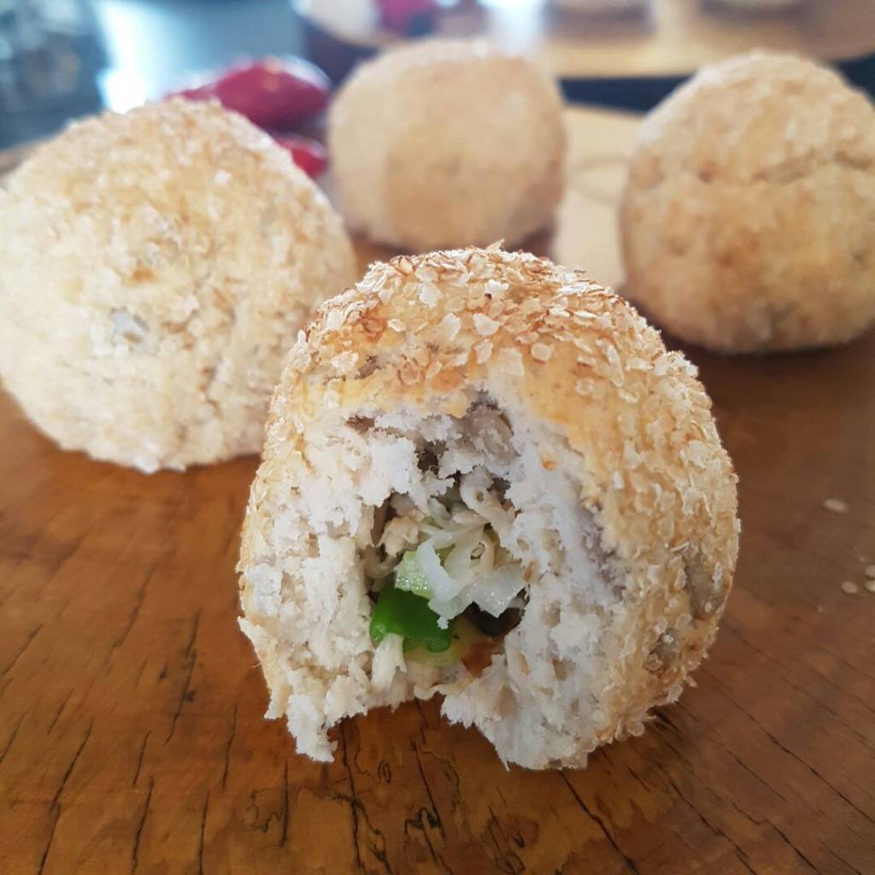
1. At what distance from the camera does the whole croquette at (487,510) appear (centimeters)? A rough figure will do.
17 centimeters
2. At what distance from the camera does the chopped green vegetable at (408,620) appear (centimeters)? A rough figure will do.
18 centimeters
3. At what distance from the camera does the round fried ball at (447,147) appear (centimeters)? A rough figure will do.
29 centimeters
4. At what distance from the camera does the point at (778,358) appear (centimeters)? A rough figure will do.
25 centimeters
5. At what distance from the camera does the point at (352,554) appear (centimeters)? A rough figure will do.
17 centimeters
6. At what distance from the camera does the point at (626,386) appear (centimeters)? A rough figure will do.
16 centimeters
